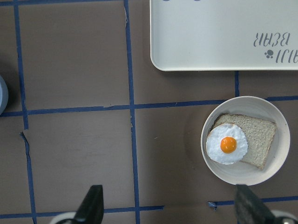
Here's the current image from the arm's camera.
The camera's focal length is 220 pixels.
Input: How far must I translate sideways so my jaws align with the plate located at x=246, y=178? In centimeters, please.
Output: Right by 20.7 centimeters
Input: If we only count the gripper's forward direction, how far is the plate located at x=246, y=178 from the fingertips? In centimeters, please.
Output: About 31.8 centimeters
